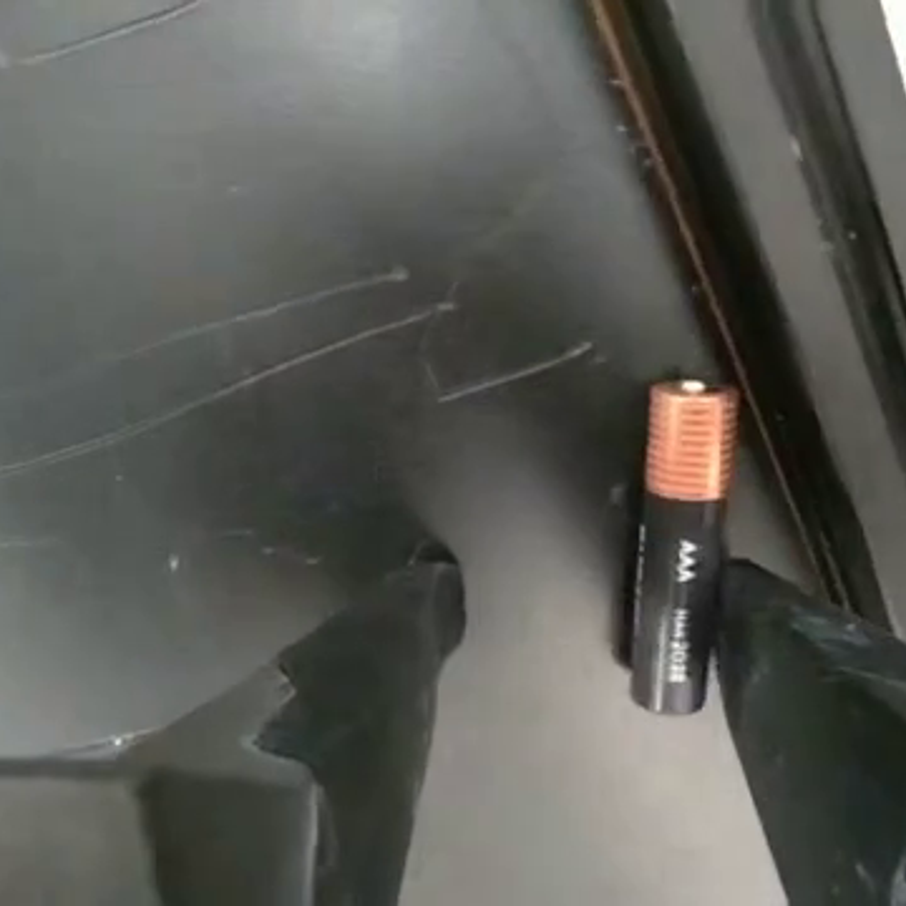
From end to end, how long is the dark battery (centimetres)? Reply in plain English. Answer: The object referred to as the dark battery is roughly 4.2cm long.
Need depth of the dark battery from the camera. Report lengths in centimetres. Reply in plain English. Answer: The distance between the lens and the dark battery is 9.9cm.
